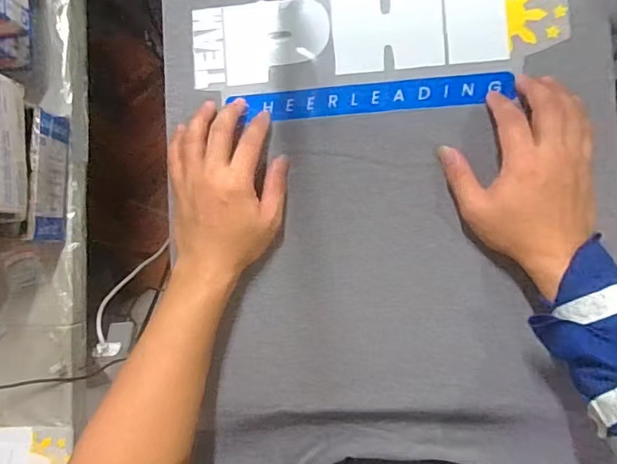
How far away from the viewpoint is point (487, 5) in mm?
459

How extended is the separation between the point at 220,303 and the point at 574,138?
0.321 meters

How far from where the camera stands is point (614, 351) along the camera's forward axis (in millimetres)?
371

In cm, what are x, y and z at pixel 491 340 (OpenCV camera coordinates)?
(15.9, 9.6, 45.2)

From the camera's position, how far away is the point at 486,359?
1.481 ft

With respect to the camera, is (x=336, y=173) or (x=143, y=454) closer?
(x=143, y=454)

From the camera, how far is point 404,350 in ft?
1.496

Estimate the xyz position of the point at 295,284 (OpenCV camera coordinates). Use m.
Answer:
(-0.014, 0.049, 0.459)

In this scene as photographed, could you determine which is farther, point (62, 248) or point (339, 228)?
point (62, 248)

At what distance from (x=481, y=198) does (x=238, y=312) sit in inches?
9.32

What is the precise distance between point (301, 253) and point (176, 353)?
0.478ft

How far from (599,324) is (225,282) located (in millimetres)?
286

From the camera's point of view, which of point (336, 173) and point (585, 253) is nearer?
point (585, 253)

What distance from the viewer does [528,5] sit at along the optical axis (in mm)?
460

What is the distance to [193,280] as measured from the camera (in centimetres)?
40.9

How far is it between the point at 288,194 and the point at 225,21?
180 mm

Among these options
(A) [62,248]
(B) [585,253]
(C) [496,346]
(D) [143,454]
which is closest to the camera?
(D) [143,454]

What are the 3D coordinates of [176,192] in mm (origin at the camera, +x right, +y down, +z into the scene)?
(-122, -37, 439)

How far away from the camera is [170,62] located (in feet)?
1.545

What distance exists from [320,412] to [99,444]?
0.199 meters

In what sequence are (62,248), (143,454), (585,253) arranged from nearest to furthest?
(143,454) < (585,253) < (62,248)

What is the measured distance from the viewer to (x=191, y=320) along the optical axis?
40.1cm

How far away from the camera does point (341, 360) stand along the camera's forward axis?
45.7 centimetres
